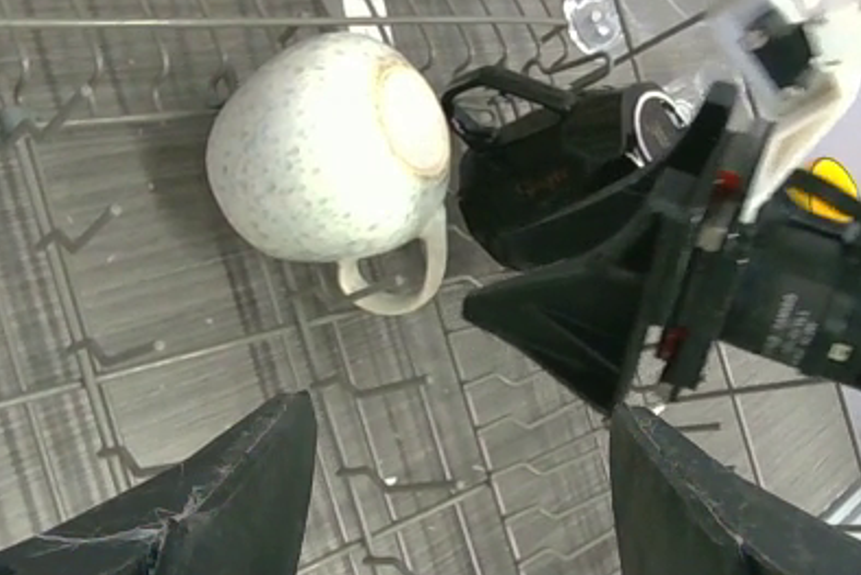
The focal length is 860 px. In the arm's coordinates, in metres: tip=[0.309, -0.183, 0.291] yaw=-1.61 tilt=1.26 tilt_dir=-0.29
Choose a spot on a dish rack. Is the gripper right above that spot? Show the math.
Dish rack: pixel (22, 313)
Where the gripper would land: (54, 503)
Offset right in the picture ≈ -0.024 m
Offset up in the picture ≈ 0.078 m
Picture right, in the arm's axes = (cos(yaw), sin(yaw)) = (cos(-1.61), sin(-1.61)) = (-0.039, -0.999)
Picture up, in the arm's axes = (-sin(yaw), cos(yaw)) = (0.999, -0.039)
Move = offset right × picture right + offset up × picture up = -0.024 × (-0.039, -0.999) + 0.078 × (0.999, -0.039) = (0.079, 0.021) m
New position = tip + move = (0.309, -0.183) + (0.079, 0.021) = (0.388, -0.162) m
Length of the move = √(0.079² + 0.021²) = 0.082 m
Lined up (within 0.02 m)? 0.082 ≥ 0.02, so no
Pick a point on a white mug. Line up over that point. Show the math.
White mug: pixel (328, 156)
Where the gripper would land: (54, 503)
Offset right in the picture ≈ 0.052 m
Offset up in the picture ≈ 0.129 m
Picture right, in the arm's axes = (cos(yaw), sin(yaw)) = (cos(-1.61), sin(-1.61)) = (-0.039, -0.999)
Picture up, in the arm's axes = (-sin(yaw), cos(yaw)) = (0.999, -0.039)
Move = offset right × picture right + offset up × picture up = 0.052 × (-0.039, -0.999) + 0.129 × (0.999, -0.039) = (0.127, -0.057) m
New position = tip + move = (0.309, -0.183) + (0.127, -0.057) = (0.436, -0.240) m
Length of the move = √(0.127² + (-0.057)²) = 0.139 m
Lined up already (within 0.02 m)? 0.139 ≥ 0.02, so no
